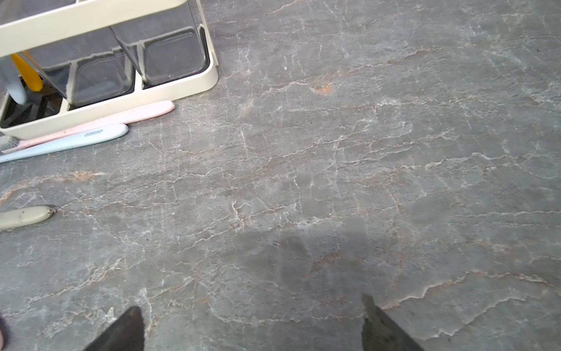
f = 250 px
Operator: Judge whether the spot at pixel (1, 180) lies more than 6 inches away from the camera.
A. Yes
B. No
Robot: A
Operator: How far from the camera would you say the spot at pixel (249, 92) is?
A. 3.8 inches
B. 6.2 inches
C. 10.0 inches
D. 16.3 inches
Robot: C
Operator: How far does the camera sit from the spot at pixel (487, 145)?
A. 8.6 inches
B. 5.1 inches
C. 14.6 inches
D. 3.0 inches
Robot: A
